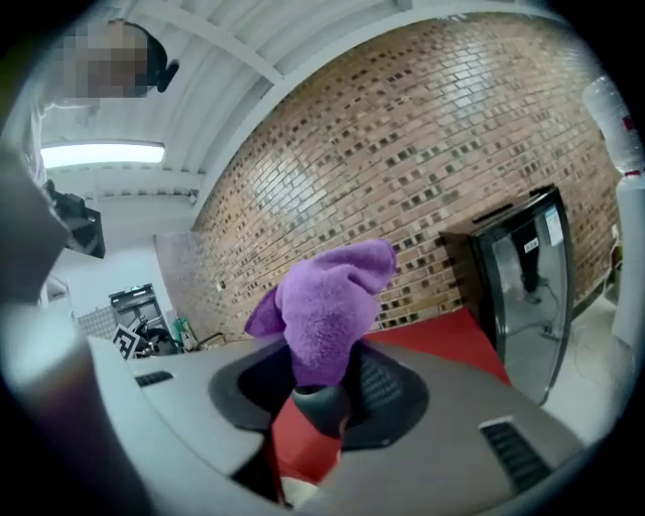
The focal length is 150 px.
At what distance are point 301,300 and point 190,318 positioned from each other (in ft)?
16.324

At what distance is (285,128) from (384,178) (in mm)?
852

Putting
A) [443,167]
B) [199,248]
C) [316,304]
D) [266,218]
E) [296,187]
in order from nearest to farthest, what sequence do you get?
1. [316,304]
2. [443,167]
3. [296,187]
4. [266,218]
5. [199,248]

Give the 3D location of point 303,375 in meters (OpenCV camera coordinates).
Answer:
(-0.010, 0.072, 0.076)

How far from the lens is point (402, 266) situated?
78.0 centimetres

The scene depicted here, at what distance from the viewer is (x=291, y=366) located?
0.264 ft

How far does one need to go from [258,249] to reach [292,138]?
0.938 m

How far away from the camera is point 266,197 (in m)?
1.132

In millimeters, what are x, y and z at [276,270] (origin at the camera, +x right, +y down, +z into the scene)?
(-367, 122, 1219)

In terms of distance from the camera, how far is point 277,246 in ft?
3.832

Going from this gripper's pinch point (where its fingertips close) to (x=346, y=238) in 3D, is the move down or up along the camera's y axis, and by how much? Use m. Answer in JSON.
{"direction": "up", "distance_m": 0.159}

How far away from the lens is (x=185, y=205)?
5.717ft

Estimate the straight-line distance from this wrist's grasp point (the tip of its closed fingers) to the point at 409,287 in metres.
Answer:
0.854

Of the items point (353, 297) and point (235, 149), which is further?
point (235, 149)

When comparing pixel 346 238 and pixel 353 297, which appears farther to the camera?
pixel 346 238

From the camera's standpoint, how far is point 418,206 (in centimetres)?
68.8

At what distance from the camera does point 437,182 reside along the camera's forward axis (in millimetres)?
619

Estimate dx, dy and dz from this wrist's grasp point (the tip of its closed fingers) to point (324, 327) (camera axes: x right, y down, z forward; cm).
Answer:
(0.9, -1.4, -2.8)

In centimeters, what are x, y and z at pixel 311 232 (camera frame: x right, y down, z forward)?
(-6.1, -15.8, 100.2)

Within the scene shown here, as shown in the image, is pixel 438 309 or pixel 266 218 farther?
pixel 266 218

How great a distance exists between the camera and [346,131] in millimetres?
765

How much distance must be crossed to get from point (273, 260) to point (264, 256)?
0.109 meters

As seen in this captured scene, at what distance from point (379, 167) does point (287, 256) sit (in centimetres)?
85.6

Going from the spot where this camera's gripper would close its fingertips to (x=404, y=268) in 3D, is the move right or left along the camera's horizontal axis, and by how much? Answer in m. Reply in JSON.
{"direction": "right", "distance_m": 0.471}

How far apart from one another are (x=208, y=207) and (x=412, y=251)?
7.277 feet

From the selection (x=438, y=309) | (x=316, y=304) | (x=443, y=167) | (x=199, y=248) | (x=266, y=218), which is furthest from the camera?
(x=199, y=248)

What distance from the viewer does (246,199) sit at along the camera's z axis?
1250 mm
